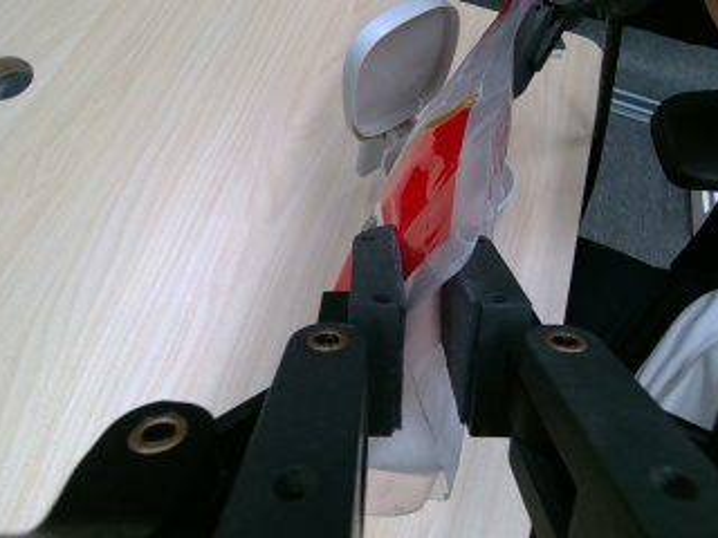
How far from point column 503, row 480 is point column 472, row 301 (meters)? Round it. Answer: About 0.29 m apart.
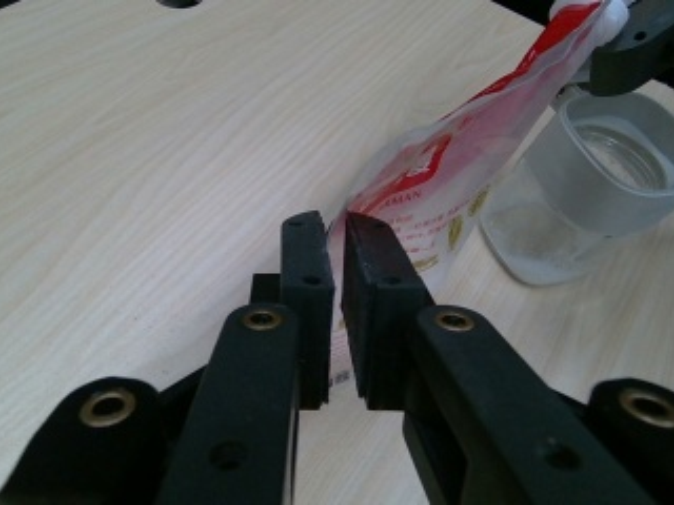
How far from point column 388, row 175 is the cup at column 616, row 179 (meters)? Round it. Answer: About 0.17 m apart.
